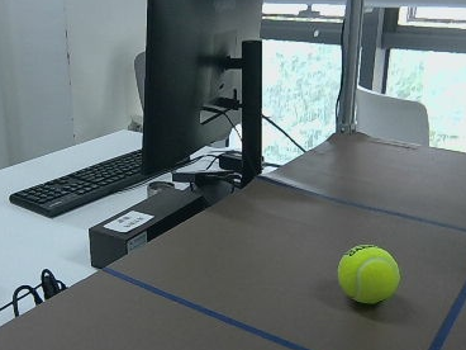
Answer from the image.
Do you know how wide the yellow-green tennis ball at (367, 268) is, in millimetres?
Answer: Maybe 66 millimetres.
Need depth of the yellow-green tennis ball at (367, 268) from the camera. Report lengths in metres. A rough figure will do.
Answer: I'd estimate 0.66 metres.
